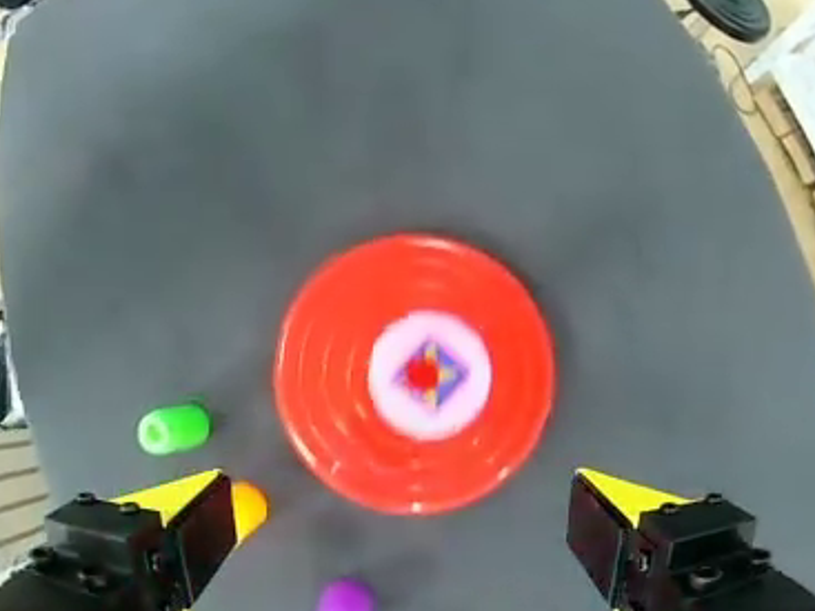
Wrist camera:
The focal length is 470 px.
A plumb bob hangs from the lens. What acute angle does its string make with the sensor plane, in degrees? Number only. 81
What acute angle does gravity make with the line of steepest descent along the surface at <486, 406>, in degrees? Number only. 87
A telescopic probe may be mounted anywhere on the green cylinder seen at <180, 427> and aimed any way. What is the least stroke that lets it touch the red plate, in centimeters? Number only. 5.2
